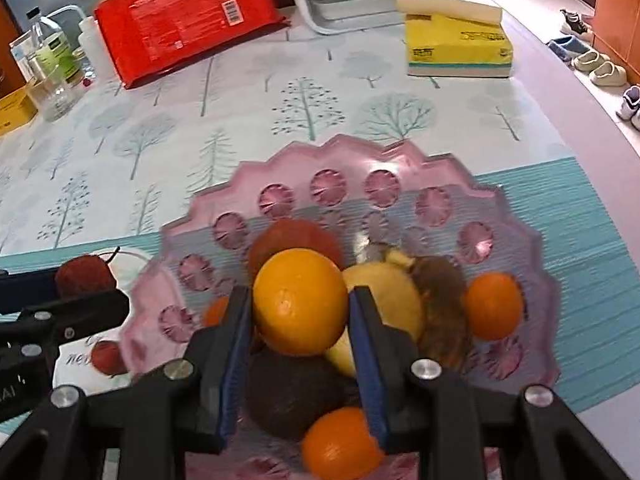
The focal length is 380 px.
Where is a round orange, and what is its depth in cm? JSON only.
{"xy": [300, 292], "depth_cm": 10.9}
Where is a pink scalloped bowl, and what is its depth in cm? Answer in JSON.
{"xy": [401, 196], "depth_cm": 28.7}
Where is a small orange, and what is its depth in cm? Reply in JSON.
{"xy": [342, 450], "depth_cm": 15.9}
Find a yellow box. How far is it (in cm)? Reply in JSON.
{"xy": [15, 109], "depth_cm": 62.8}
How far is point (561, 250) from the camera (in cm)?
26.5
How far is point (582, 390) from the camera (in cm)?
19.0
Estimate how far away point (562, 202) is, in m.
0.29
